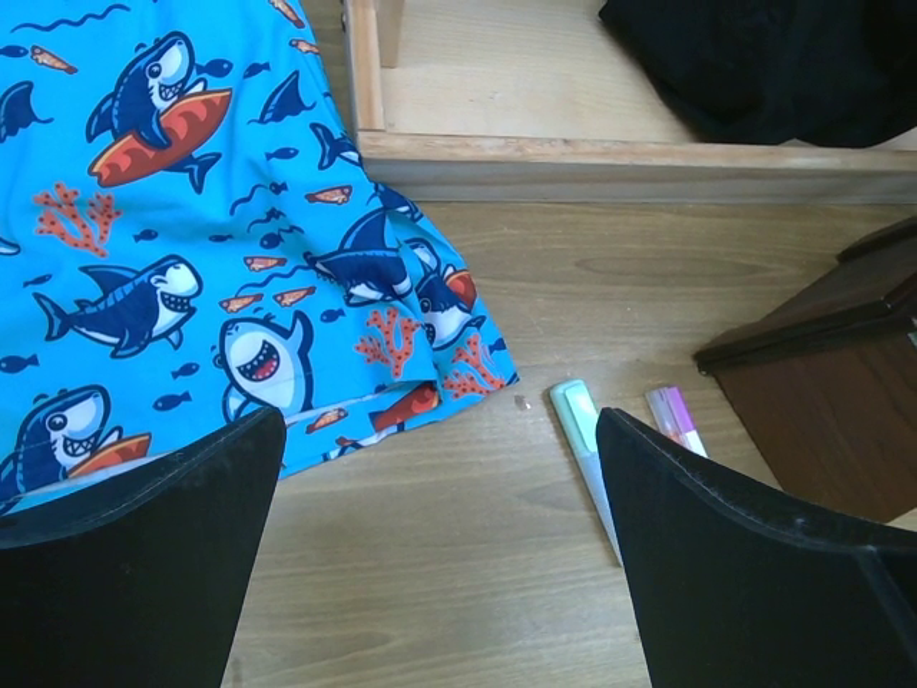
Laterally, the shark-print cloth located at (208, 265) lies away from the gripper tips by 14.0 centimetres left.
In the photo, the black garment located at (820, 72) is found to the right of the gripper.
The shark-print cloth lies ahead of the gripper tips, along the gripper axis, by 16.3 centimetres.
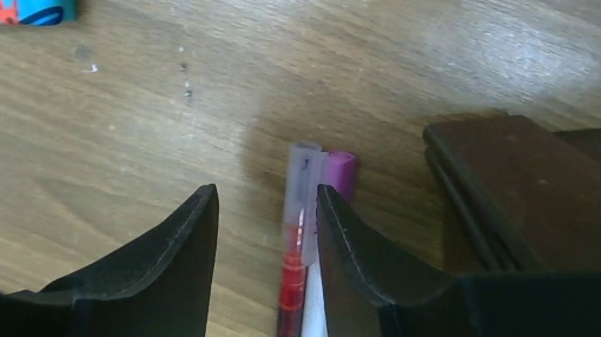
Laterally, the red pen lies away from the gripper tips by 1.4 centimetres right.
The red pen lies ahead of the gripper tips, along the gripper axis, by 2.3 centimetres.
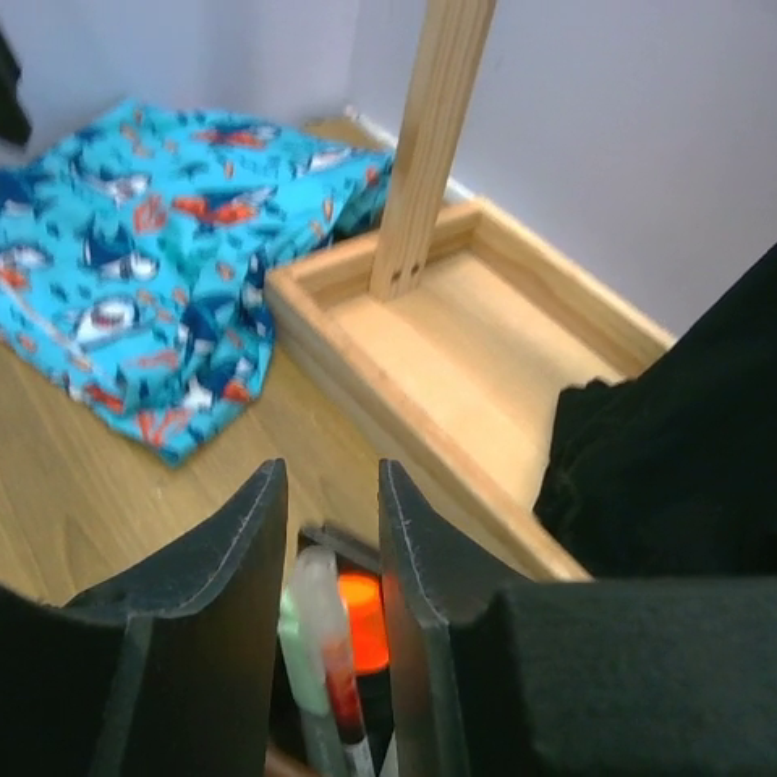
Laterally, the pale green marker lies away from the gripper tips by 0.5 centimetres left.
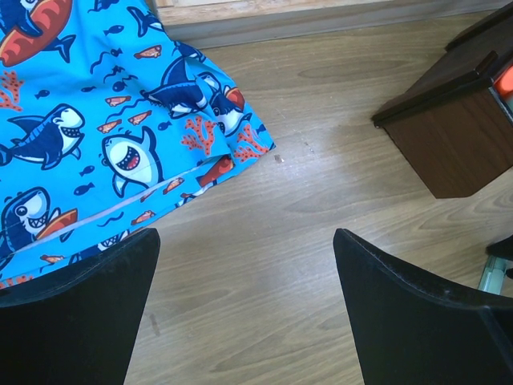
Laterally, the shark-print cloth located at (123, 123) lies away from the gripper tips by 12.7 centimetres left.
